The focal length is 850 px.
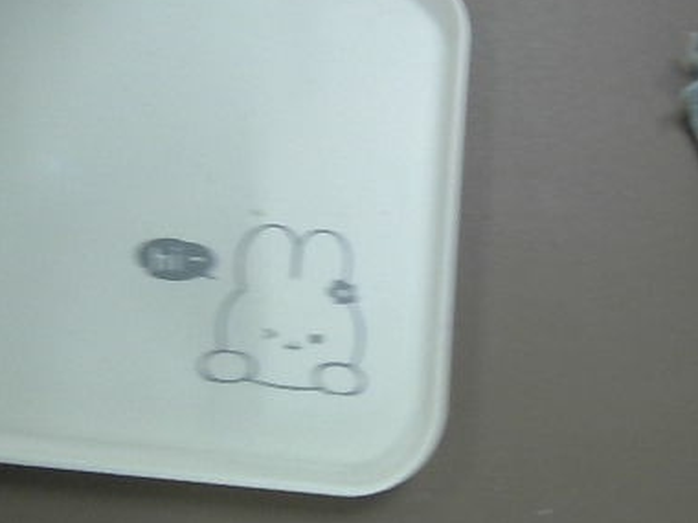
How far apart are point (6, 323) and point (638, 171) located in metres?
0.256

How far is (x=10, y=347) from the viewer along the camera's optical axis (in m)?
0.311

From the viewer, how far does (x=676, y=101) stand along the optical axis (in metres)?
0.363

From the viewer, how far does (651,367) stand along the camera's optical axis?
334mm

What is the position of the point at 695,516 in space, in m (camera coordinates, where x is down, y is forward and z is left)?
(0.099, 0.321, -0.134)

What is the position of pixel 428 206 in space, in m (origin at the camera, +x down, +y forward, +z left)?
(-0.022, 0.339, -0.032)

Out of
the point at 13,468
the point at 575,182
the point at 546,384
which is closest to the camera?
the point at 13,468

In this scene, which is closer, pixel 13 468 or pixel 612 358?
pixel 13 468

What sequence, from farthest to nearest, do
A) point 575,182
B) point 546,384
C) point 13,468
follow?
point 575,182 > point 546,384 > point 13,468

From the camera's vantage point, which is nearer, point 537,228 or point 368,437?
point 368,437

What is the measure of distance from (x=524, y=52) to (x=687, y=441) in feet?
0.575

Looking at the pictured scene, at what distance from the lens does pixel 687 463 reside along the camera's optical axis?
0.326 meters

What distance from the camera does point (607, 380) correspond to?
1.084ft

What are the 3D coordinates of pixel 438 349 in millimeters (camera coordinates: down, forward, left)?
(34, 321, -34)

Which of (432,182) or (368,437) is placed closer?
(368,437)

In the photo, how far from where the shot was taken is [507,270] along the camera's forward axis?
33.7cm

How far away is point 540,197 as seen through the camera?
346 millimetres

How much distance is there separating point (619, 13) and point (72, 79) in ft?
0.765

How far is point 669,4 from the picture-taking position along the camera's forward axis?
14.76 inches

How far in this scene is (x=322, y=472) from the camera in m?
0.308

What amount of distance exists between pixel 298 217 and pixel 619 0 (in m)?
0.177

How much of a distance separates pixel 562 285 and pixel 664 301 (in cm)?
4.3

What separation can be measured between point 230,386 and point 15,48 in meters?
0.156
